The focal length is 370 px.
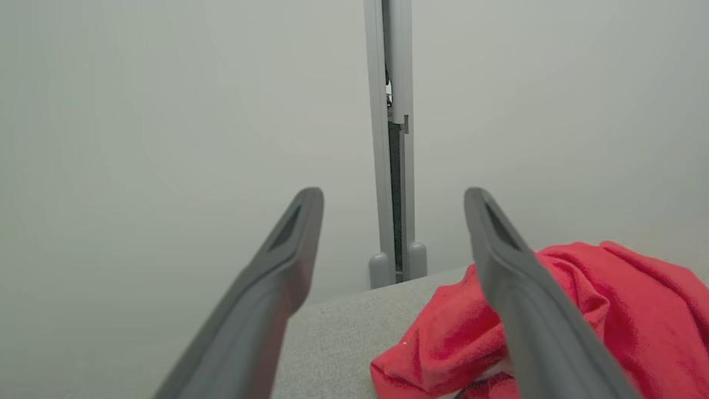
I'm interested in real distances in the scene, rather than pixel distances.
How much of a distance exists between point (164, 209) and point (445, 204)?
0.475 metres

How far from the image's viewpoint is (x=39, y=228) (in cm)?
57.3

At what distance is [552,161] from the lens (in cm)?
73.7

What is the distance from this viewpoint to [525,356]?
6.5 cm

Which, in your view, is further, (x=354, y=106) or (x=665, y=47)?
(x=665, y=47)

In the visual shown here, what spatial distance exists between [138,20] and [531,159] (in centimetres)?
70.1

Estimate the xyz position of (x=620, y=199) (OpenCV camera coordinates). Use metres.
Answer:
(0.631, 0.004, 0.814)

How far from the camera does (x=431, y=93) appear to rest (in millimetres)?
638

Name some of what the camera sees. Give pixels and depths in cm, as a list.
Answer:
- garment [649,336]: 15.9 cm

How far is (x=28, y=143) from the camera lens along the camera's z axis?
1.750 feet

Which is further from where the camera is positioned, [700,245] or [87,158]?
[87,158]

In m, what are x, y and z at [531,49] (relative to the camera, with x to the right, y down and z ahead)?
(0.330, -0.281, 0.644)

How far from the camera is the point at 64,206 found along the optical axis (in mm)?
570

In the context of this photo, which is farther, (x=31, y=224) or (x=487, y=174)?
(x=487, y=174)

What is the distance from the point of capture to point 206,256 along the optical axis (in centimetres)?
64.2

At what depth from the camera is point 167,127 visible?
1.852 ft

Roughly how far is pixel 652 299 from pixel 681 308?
13 millimetres

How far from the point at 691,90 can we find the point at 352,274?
2.903 feet
